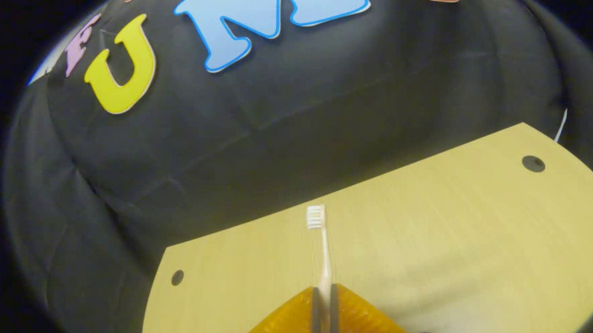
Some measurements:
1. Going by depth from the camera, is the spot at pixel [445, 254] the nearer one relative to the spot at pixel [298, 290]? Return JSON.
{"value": true}
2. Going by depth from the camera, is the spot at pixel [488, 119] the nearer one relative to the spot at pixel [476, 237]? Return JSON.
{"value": false}
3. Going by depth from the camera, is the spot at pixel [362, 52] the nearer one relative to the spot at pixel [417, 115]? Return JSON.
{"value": true}
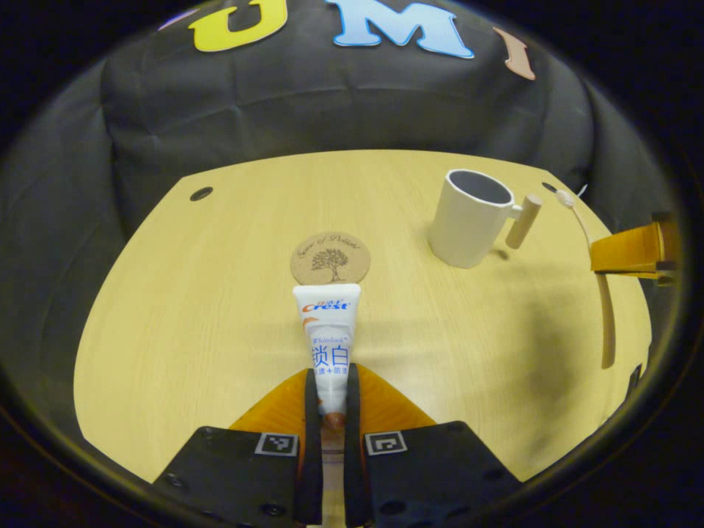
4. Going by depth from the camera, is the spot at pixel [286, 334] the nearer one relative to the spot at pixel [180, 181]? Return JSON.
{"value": true}
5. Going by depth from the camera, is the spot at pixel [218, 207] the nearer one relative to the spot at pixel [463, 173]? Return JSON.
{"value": false}
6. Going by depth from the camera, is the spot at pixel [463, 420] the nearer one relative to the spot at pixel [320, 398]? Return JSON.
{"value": false}
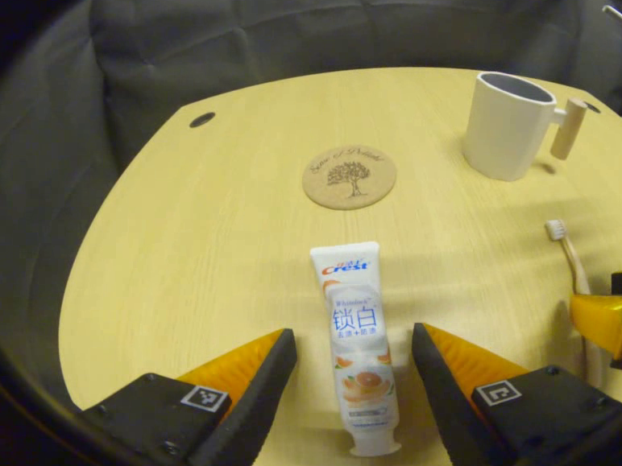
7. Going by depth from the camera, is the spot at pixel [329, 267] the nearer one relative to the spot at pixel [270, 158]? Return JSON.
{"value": true}
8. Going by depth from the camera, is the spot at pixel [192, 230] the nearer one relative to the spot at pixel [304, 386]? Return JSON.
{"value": false}
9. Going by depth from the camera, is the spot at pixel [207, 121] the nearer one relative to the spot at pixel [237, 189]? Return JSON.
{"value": false}
